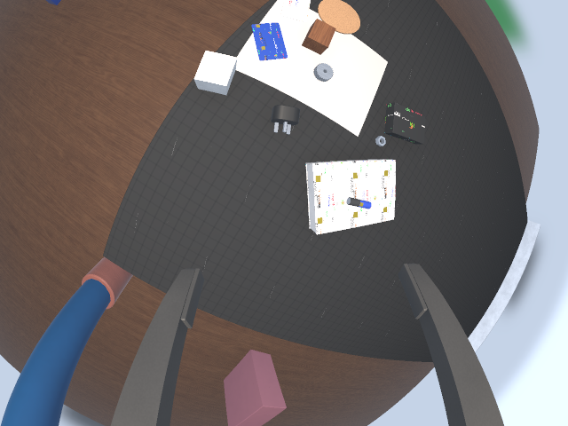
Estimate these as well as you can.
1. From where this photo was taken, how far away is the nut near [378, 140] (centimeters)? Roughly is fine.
It's 41 cm away.
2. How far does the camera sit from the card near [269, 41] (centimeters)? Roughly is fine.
It's about 32 cm away.
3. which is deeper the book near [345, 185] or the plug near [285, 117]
The book lies farther out.
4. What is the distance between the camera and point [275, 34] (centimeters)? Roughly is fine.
It's roughly 32 cm from the lens.
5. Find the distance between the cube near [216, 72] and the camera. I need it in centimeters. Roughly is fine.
27 cm.
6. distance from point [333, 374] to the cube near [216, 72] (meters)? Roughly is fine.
About 2.47 m, straight-line.
